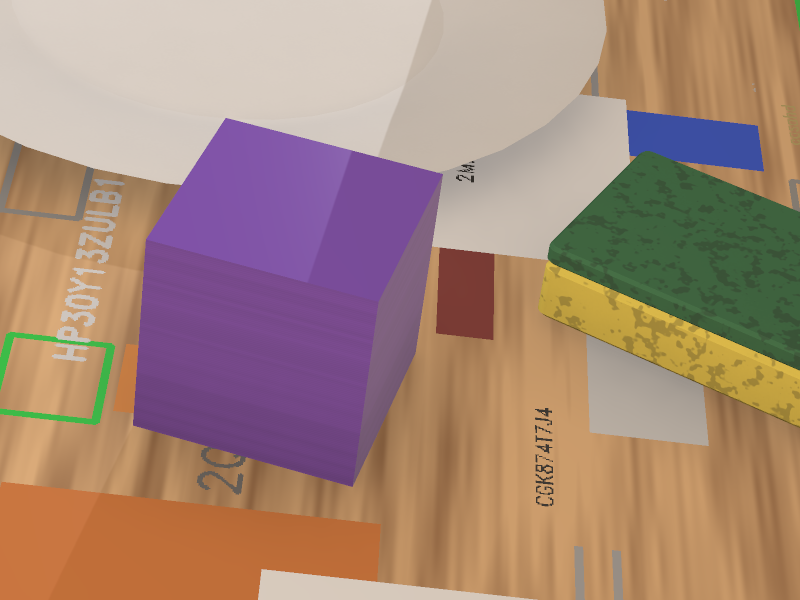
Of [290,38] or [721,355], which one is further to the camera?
[290,38]

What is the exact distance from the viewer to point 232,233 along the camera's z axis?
64.0cm

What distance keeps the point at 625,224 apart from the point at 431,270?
5.8 cm

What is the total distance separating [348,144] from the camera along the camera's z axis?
767 millimetres

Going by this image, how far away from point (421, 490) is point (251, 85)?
7.39 inches

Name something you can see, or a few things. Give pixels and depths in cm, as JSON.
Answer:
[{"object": "cube", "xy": [284, 300], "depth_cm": 63.2}]

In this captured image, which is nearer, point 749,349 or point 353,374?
point 353,374

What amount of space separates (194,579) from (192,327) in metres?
0.064

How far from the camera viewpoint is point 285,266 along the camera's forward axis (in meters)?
0.631

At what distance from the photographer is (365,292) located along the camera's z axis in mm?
627

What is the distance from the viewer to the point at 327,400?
64.6cm

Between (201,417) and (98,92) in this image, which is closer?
(201,417)

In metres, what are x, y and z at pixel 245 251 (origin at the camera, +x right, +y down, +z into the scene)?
(-0.038, -0.012, 0.634)

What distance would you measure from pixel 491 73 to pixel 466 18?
0.040 metres

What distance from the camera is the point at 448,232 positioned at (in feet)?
2.481

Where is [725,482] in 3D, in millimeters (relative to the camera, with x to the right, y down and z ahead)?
(87, 49, 680)

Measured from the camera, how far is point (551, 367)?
71.0cm

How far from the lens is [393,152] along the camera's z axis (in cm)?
76.4
